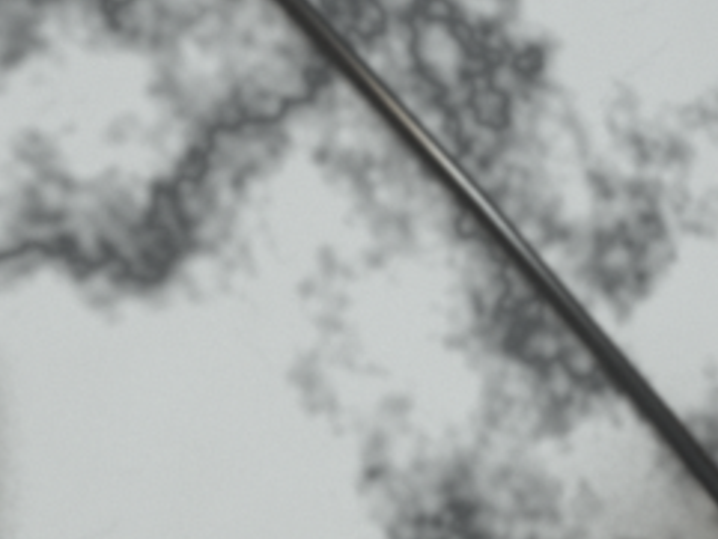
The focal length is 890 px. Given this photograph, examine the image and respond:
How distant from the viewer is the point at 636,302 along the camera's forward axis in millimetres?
200

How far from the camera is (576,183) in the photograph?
20.1 centimetres

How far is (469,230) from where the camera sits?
189mm

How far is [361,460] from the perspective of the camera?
0.556 ft

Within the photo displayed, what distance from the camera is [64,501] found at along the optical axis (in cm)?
14.8

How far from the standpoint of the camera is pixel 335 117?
18.3 cm

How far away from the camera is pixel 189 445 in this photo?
0.519 feet
